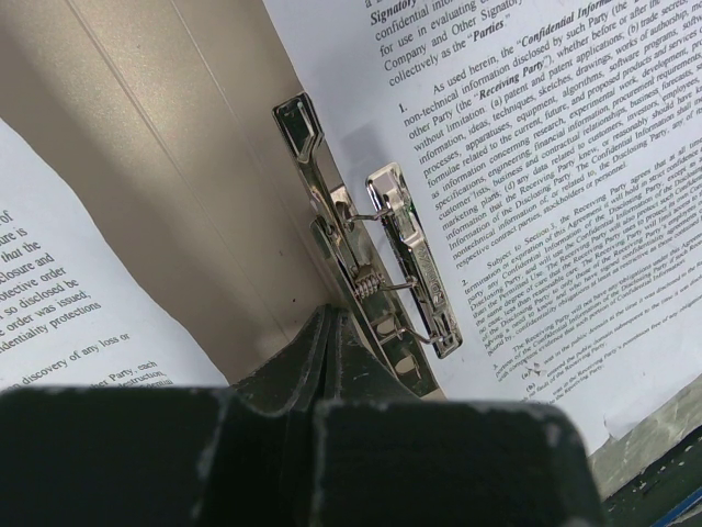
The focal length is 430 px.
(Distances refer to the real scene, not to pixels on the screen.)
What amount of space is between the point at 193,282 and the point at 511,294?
0.122 meters

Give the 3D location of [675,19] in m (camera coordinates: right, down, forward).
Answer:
(0.112, -0.085, 0.146)

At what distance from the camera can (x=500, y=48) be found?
0.132 metres

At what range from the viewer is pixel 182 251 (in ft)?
0.419

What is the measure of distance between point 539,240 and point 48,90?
164 mm

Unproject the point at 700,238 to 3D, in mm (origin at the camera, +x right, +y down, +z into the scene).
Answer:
(163, -13, 197)

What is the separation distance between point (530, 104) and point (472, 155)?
0.026m

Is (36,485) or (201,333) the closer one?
(36,485)

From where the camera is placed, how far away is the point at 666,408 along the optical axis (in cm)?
25.3

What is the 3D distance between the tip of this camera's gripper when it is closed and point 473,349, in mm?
68

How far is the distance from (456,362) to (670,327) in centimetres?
12.6

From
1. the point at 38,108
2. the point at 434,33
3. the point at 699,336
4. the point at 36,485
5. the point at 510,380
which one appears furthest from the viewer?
the point at 699,336

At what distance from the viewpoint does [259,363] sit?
0.151 meters

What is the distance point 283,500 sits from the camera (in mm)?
61

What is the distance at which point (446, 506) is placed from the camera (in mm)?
29

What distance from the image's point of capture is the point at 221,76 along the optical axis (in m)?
0.112

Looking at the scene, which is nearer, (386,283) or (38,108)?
(38,108)

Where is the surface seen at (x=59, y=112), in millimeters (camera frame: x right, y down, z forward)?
(-72, -38, 105)

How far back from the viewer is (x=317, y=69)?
4.67 inches

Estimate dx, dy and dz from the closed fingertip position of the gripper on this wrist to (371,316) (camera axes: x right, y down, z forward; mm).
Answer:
(14, 0, 1)

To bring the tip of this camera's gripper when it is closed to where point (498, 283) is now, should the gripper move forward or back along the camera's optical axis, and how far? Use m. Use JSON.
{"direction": "forward", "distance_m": 0.021}

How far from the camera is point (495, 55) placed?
132 mm

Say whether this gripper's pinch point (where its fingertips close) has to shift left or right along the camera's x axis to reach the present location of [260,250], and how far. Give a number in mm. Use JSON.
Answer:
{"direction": "left", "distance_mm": 22}

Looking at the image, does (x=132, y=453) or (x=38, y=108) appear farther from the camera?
(x=38, y=108)

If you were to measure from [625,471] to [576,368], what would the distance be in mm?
121

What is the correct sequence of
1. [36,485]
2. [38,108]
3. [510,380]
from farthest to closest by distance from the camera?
[510,380] > [38,108] > [36,485]

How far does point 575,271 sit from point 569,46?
88 millimetres
